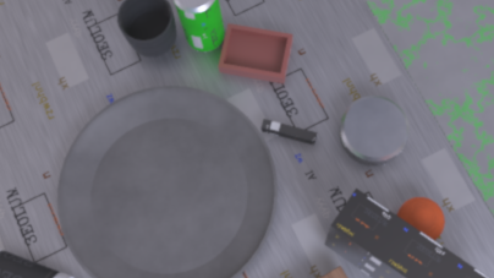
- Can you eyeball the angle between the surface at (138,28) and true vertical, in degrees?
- ~89°.
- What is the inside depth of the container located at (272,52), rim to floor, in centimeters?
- ~1.6 cm.
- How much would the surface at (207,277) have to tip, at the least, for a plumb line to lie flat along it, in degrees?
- ~63°.
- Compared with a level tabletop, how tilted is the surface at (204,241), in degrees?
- ~0°.
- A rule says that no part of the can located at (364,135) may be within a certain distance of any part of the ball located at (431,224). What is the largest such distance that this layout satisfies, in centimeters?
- ~5.5 cm.
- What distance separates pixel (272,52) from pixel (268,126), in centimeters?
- ~10.7 cm.
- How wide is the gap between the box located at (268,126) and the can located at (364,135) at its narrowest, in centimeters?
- ~2.9 cm.
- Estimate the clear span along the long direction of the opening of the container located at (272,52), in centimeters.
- ~7.6 cm.
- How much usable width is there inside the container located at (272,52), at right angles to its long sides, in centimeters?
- ~5.1 cm.
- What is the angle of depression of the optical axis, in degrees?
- ~75°.
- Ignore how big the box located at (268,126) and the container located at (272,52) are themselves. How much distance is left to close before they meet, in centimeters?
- ~5.7 cm.
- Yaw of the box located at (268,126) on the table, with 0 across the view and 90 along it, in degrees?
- ~16°.
